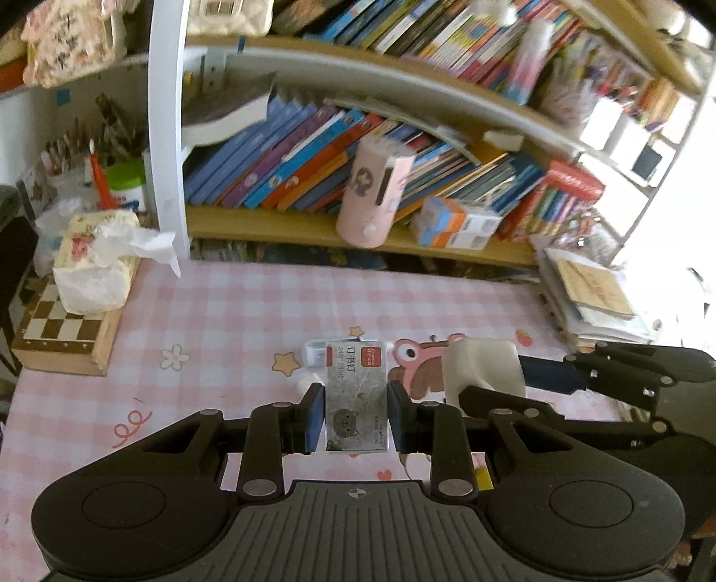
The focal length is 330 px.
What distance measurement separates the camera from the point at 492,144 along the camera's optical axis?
534 millimetres

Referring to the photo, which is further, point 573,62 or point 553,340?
point 553,340

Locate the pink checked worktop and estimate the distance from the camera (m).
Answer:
(233, 314), 0.432 m

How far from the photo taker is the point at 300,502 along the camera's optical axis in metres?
0.055

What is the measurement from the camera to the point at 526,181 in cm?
57.9

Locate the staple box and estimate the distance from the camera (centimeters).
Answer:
[356,399], 14.8 centimeters

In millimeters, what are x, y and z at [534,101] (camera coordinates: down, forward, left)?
(-362, 441, -307)

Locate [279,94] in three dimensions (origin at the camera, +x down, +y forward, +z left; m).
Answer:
(-0.334, 0.432, 0.123)

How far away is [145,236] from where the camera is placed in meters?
0.343

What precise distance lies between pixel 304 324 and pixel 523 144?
0.608 m

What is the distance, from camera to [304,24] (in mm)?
318

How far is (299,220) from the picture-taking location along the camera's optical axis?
541 millimetres

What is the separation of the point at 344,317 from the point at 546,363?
33.5 cm

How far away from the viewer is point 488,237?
0.598 m

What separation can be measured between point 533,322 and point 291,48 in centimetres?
60.7

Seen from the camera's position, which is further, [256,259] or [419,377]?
[256,259]

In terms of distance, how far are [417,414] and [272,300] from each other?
0.393 metres

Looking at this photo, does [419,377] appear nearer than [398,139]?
Yes

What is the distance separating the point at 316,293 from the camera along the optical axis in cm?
49.5
